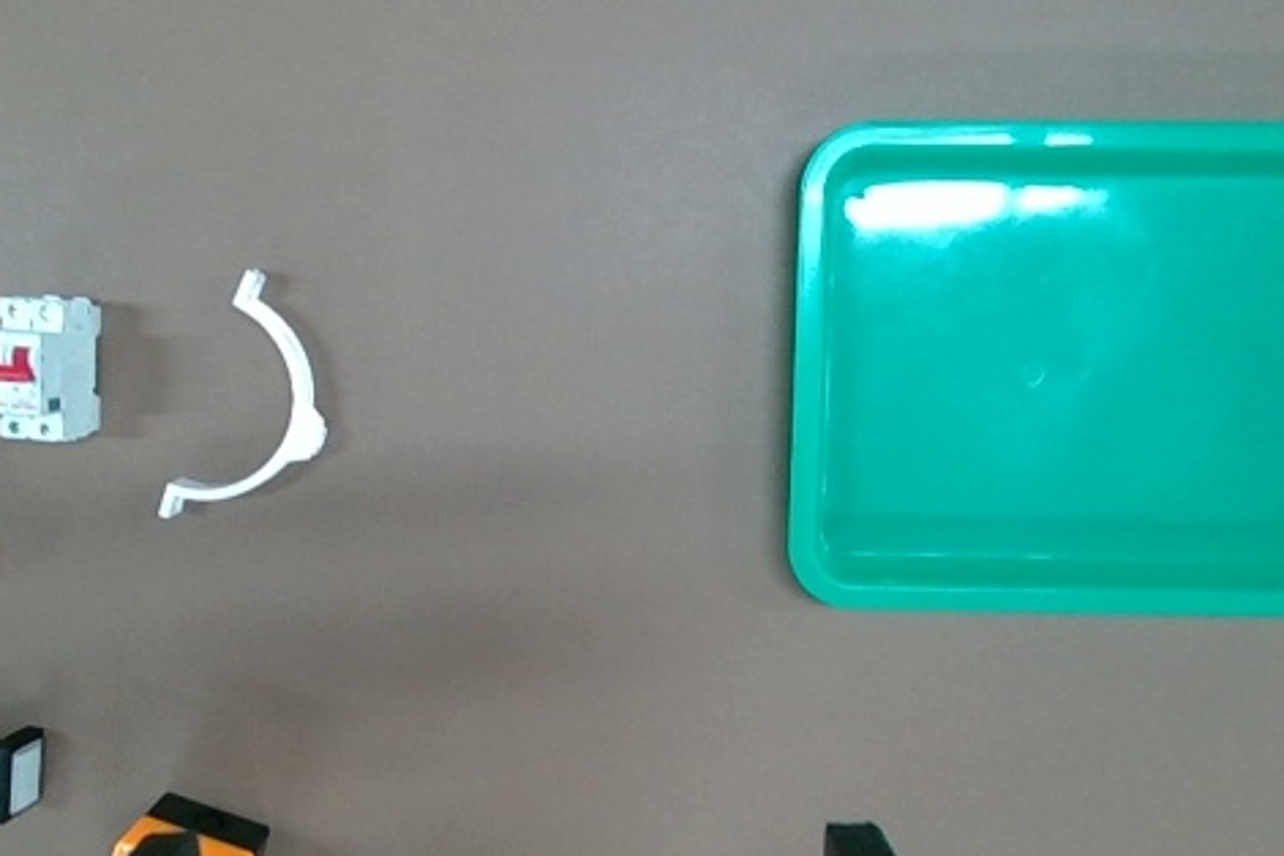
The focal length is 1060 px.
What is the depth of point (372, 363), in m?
0.61
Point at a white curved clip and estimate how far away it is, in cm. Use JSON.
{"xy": [301, 442], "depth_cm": 60.1}
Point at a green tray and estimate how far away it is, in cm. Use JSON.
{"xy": [1113, 355], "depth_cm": 58.8}
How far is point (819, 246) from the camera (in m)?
0.56
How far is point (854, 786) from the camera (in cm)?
63.5
